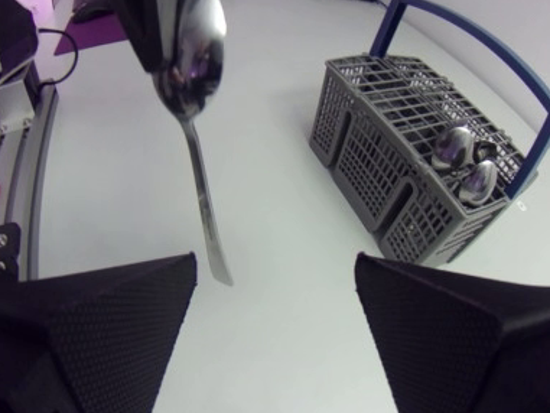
> Of the two, the spoon located at (194,93) and the basket located at (410,150), which one is farther back?
the basket
> Does the spot at pixel (246,407) lie beyond 33 cm of the camera?
no
> What's the camera's distance to the spot at pixel (142,96)?
approx. 44.2 cm
> How much extra distance from the camera does the spot at pixel (371,75) have compared with the spot at pixel (182,303)?
approx. 21.5 cm
> the camera and the spot at pixel (223,322) more than 70 cm apart?
no
> What distance separates the spot at pixel (380,161) from the camera?
approx. 29.4 cm
> I'd like the distance from the camera to the spot at pixel (295,29).
approx. 64.4 cm
